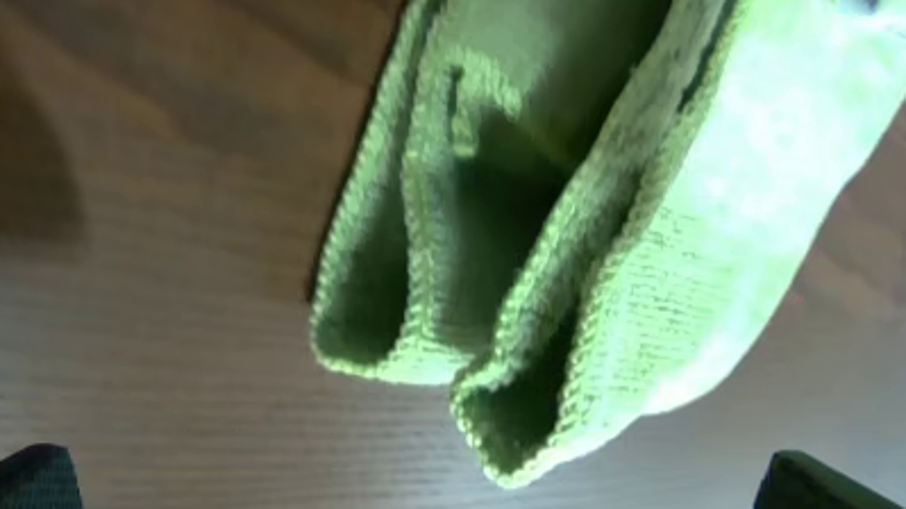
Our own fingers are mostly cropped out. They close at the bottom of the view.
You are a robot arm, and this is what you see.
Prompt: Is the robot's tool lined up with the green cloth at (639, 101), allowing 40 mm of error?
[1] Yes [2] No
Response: [2]

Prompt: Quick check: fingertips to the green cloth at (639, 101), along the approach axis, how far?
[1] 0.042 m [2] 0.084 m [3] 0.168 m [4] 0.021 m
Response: [1]

